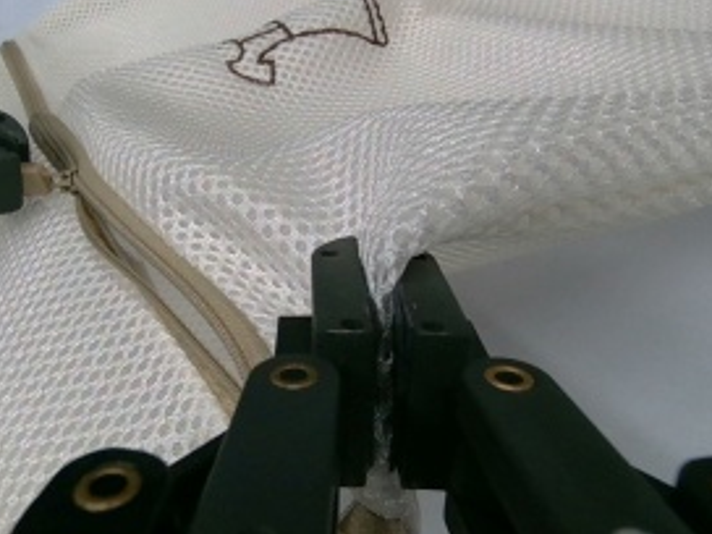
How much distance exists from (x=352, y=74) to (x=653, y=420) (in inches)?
6.62

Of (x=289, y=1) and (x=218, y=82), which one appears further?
(x=289, y=1)

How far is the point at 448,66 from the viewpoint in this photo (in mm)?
233

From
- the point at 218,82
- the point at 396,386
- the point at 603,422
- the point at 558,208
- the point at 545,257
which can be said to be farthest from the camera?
the point at 218,82

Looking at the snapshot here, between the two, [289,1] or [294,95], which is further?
[289,1]

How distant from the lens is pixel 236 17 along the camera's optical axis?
286 millimetres

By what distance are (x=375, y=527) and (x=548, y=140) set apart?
0.078 meters

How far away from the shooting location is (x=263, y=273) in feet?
0.416

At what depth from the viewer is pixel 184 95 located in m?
0.218

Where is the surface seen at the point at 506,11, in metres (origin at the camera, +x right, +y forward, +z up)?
(0.064, 0.246, 0.109)

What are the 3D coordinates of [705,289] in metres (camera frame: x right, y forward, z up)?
(0.101, 0.172, -0.006)

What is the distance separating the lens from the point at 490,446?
2.52 inches

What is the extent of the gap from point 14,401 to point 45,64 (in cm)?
24.5

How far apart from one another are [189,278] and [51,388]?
0.043 metres

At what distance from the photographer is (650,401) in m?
0.158

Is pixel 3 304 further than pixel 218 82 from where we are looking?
No

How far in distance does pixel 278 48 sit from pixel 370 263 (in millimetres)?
164

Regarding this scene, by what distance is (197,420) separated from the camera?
10.9cm

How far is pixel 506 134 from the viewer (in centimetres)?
11.7

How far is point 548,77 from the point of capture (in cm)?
20.9

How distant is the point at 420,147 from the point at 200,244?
2.29 inches

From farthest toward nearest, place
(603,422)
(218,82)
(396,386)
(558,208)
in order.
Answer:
1. (218,82)
2. (603,422)
3. (558,208)
4. (396,386)

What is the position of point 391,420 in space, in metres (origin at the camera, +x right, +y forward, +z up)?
(0.005, 0.087, -0.023)
